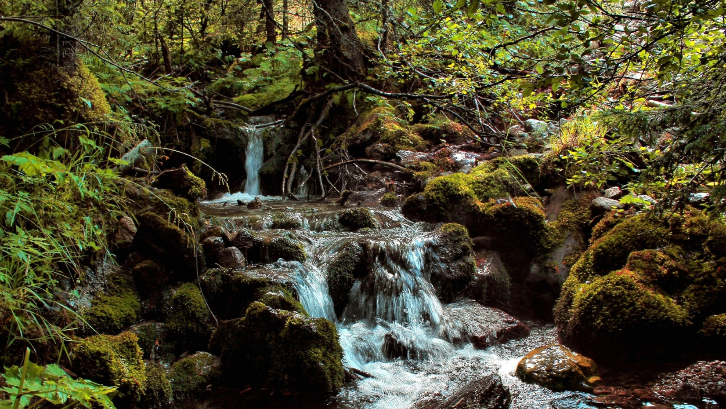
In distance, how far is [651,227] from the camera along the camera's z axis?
5.48 metres

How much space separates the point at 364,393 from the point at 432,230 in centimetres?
331

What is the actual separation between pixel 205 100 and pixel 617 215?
7.74 meters

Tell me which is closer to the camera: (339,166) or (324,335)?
(324,335)

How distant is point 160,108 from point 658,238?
8119mm

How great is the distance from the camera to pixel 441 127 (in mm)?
10049

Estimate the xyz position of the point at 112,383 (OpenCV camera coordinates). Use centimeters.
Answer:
(-187, 133, 329)

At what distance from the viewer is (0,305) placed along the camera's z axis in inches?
106

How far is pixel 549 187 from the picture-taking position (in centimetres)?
758

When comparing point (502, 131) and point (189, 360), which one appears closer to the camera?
point (189, 360)

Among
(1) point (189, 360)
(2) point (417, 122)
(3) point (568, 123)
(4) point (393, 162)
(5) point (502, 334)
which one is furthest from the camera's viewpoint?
(2) point (417, 122)

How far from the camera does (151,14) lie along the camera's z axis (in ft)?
29.4

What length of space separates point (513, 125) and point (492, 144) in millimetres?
1042

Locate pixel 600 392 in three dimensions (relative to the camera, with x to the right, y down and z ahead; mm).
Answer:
(2124, 1691, 4158)

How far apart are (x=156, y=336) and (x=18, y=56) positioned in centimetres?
308

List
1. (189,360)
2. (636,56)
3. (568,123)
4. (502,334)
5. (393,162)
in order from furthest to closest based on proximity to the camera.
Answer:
(393,162), (568,123), (502,334), (189,360), (636,56)

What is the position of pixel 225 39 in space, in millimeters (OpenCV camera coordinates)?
(-3876, -4620, 12634)

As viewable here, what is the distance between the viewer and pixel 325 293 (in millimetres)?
5652

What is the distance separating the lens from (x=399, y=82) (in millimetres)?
9060

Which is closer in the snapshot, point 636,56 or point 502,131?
point 636,56

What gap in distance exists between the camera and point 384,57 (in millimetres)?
8369

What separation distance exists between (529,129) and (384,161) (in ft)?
9.58

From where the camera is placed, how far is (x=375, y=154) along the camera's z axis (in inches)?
375
